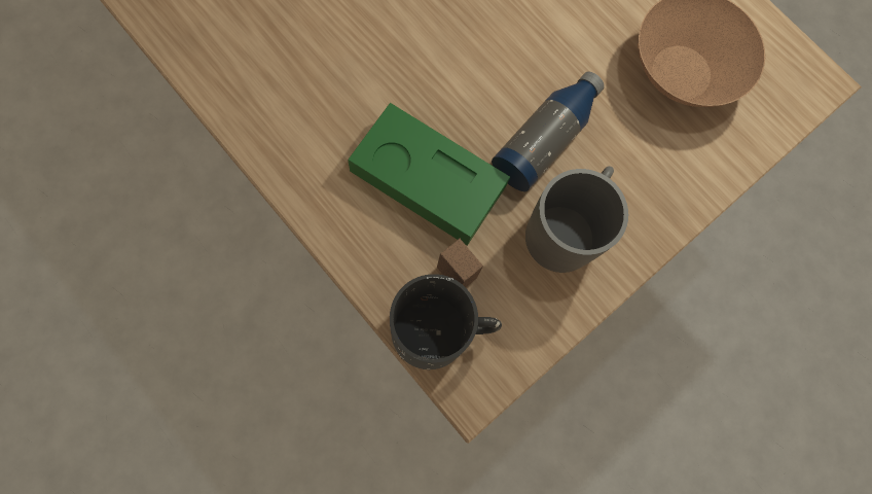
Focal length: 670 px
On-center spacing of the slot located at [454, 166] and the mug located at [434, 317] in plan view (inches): 7 in
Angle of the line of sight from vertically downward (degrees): 15 deg
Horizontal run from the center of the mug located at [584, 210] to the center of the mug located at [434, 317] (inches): 7 in
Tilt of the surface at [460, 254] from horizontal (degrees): 0 deg
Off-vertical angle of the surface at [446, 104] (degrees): 90 deg
